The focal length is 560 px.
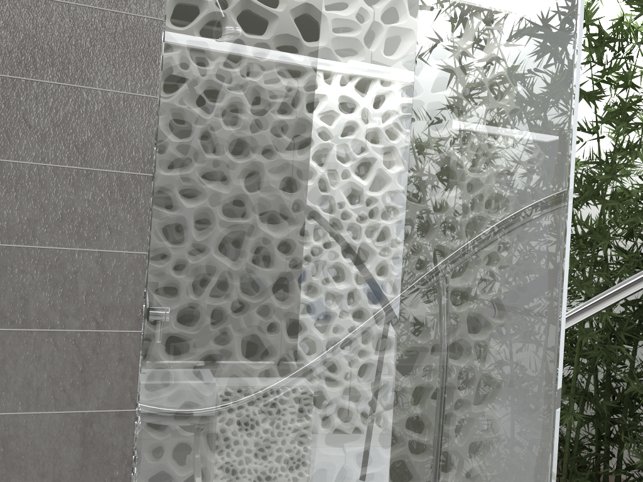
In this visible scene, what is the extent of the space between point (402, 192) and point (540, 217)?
334 millimetres

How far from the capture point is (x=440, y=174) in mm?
1124

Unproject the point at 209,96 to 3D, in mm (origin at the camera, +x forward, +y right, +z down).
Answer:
(979, -197, -255)

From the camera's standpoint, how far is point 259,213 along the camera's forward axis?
1.01m

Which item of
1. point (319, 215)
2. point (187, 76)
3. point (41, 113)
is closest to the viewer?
point (41, 113)

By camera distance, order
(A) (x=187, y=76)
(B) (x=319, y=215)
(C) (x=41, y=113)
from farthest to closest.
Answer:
(B) (x=319, y=215) > (A) (x=187, y=76) > (C) (x=41, y=113)

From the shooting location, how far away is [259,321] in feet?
3.32

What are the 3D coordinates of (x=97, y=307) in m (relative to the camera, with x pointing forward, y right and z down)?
(0.92, -0.37, 0.11)

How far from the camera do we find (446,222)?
3.70 ft

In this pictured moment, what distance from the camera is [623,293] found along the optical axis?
6.74ft

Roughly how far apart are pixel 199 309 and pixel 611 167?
9.77 feet

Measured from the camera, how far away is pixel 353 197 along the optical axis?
1065 mm

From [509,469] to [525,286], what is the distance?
0.39m

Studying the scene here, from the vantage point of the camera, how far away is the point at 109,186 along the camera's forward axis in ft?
3.04

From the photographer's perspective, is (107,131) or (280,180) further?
(280,180)

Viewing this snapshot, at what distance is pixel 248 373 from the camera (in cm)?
100

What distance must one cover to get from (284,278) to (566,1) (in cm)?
87

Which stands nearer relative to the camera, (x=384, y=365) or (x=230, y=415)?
(x=230, y=415)

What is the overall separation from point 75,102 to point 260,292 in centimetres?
44

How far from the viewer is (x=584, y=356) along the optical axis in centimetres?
389

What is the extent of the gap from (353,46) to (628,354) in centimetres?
307

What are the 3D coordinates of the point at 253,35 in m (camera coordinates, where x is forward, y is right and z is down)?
(1.00, -0.12, -0.37)
